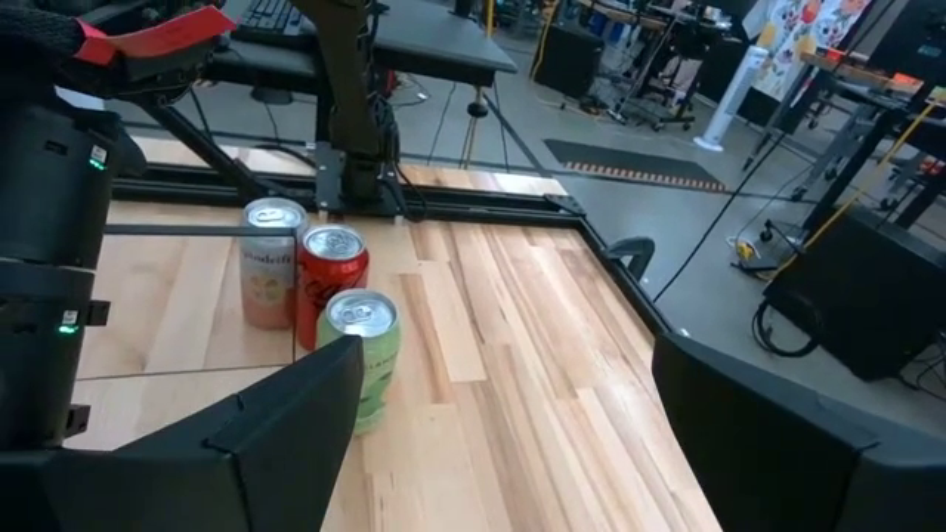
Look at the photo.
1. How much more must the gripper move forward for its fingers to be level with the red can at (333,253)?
about 30.1 cm
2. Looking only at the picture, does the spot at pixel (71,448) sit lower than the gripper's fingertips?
yes
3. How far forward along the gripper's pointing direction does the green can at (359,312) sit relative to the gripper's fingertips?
about 23.6 cm
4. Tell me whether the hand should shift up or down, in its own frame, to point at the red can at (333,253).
down
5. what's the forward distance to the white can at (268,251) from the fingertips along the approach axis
about 31.3 cm
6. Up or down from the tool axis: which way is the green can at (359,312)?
down
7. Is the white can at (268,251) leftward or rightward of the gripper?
left
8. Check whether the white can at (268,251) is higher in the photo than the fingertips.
yes
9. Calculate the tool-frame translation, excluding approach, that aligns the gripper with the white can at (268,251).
19.4 cm left, then 8.1 cm down
